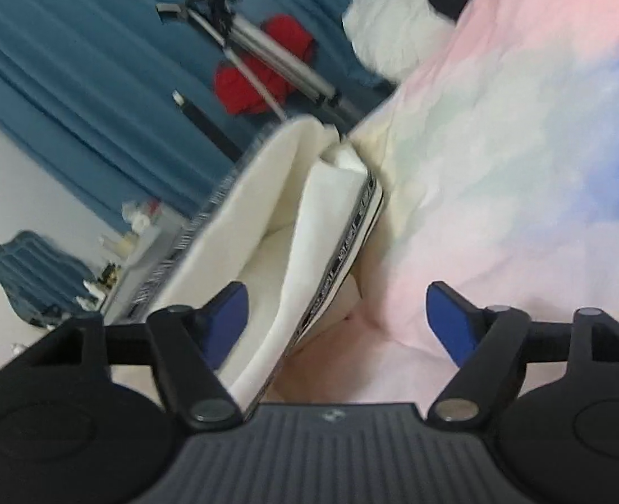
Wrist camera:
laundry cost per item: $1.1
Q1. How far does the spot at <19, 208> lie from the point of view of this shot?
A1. 1628mm

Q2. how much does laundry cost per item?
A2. $1.1 per item

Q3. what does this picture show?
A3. a black gripper with blue pads is reaching towards a cream fabric item with dark patterned trim, lying on a pastel bedspread.

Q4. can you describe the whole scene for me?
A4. the view is tilted and looks over a black gripper at a soft pastel bedspread, with a cream fabric item with dark patterned trim on it. behind it there are blue curtains, something red, and some metal poles. off to the left is a blurry surface with a bunch of small things on it.

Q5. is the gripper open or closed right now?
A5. it's open, with a gap between the blue pads.

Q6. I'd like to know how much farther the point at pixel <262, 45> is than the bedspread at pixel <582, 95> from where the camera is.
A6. 913mm

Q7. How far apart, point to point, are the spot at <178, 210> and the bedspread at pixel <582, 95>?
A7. 1859mm

